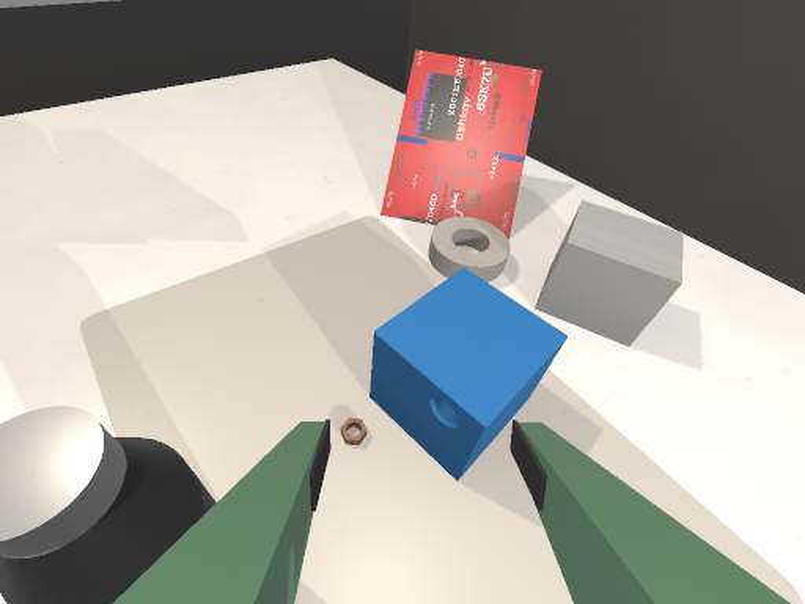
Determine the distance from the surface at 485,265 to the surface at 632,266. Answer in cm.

10

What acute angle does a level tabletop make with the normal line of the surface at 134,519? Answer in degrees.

24

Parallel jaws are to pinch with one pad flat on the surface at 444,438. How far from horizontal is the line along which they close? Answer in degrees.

0

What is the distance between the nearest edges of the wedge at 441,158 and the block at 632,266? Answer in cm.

4

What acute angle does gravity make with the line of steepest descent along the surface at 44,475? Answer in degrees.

90

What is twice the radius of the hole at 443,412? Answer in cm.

2

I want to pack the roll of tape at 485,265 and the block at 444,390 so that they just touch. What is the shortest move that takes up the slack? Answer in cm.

6

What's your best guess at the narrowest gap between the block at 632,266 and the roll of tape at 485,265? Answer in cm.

3

